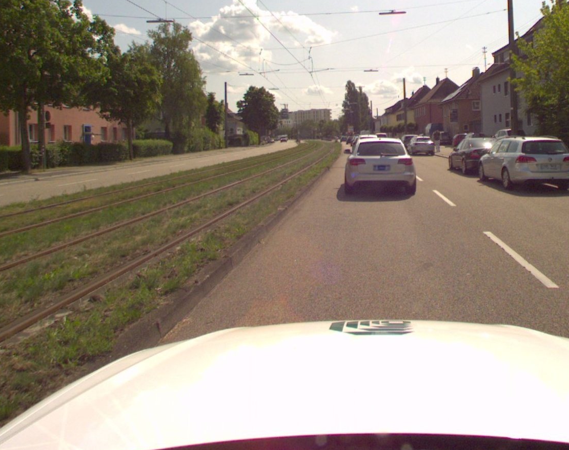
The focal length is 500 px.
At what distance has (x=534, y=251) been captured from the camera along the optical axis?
6130 mm

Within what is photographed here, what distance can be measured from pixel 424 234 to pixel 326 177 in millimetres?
10845

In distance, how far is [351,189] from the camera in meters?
12.4

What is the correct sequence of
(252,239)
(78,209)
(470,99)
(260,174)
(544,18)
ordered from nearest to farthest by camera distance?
1. (252,239)
2. (78,209)
3. (260,174)
4. (544,18)
5. (470,99)

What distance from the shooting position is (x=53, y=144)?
34746mm

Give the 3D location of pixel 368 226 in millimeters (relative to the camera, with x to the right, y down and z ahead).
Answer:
(1428, 9, 8269)

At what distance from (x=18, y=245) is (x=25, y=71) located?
73.1 ft

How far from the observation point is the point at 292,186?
13807 millimetres

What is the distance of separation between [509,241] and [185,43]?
2220 inches

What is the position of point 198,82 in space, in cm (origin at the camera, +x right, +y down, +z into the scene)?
(-993, -1673, 5958)

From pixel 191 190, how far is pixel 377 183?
5050 mm

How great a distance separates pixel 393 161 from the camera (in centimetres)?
1155

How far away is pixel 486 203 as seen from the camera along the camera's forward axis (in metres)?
10.5

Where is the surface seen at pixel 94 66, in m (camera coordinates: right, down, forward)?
(-11.85, -10.04, 32.68)

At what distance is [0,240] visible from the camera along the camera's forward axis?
783 cm

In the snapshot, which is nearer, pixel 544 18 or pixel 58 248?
pixel 58 248

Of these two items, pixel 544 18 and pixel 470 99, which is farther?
pixel 470 99

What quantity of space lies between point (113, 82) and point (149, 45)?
76.0 ft

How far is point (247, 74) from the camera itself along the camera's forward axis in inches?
2182

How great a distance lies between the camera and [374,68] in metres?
53.7

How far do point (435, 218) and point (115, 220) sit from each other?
565cm

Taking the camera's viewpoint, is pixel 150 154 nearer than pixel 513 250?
No

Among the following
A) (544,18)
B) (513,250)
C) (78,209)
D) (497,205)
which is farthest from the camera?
(544,18)
